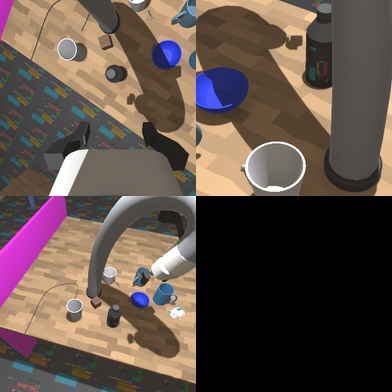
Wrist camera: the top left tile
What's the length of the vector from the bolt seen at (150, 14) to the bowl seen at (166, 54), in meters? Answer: approx. 0.167 meters
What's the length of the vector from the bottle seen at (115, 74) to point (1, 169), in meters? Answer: approx. 2.326 meters
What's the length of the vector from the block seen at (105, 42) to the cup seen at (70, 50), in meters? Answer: approx. 0.158 meters
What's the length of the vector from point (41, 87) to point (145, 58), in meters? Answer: approx. 1.291 meters
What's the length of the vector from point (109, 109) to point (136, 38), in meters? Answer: approx. 0.330 meters
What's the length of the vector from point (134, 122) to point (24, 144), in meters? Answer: approx. 1.665 meters
